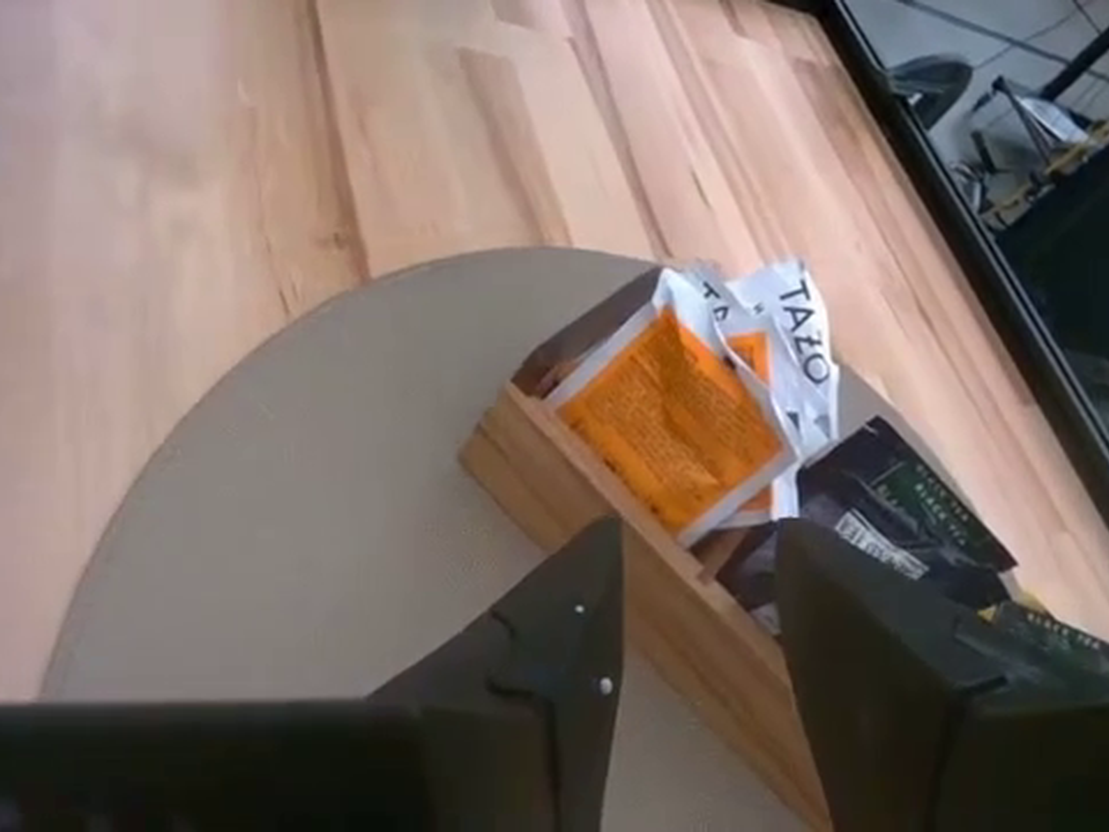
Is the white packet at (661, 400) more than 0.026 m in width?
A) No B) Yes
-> B)
